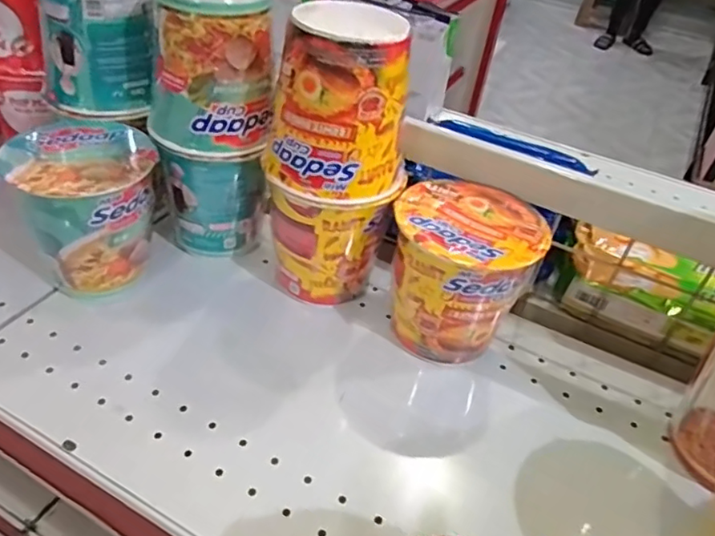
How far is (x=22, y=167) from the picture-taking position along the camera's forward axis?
15.65 inches

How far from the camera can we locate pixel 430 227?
1.329 ft

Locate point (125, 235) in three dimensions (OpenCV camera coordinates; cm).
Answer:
(-17.5, -2.5, 43.3)

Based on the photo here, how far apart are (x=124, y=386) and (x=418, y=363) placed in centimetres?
21.6

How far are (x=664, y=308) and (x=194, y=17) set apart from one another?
16.24 inches

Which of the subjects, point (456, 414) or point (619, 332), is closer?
point (456, 414)

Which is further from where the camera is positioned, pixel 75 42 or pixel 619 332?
pixel 619 332

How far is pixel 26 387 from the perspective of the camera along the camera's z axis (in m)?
0.39

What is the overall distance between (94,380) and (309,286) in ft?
0.57

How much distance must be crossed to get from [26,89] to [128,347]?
0.27 m

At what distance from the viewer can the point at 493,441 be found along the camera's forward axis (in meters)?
0.41

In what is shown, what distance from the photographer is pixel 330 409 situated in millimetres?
410

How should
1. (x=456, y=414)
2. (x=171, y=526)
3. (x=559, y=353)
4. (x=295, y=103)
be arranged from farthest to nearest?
(x=559, y=353) > (x=456, y=414) > (x=295, y=103) > (x=171, y=526)

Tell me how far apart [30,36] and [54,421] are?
33.1 centimetres

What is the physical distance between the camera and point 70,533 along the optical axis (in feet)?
1.82

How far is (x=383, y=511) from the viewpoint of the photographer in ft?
1.18

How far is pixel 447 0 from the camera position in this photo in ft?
6.47

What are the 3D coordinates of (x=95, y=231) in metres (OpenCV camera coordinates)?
(-0.189, -0.027, 0.413)

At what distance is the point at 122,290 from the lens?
470 mm

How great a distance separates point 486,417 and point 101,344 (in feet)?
0.94

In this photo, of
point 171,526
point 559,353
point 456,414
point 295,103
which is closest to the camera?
point 171,526

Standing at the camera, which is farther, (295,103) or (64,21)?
(64,21)

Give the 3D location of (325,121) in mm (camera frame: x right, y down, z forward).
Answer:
(-21, -96, 379)
